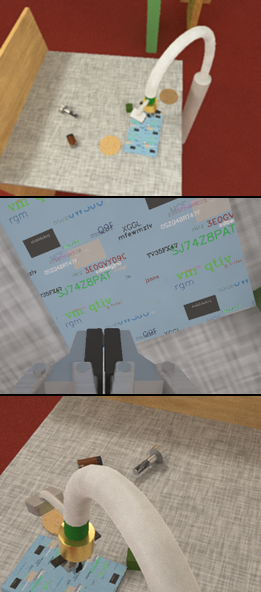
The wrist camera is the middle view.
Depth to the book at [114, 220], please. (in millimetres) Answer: Maybe 181 mm.
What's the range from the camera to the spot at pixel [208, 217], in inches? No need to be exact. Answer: That's 7 in.
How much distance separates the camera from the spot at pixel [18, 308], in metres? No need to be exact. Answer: It's roughly 0.22 m from the lens.
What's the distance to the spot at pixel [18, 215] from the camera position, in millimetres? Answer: It's 176 mm away.
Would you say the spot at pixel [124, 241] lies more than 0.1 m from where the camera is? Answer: yes
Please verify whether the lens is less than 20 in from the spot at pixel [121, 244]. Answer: yes
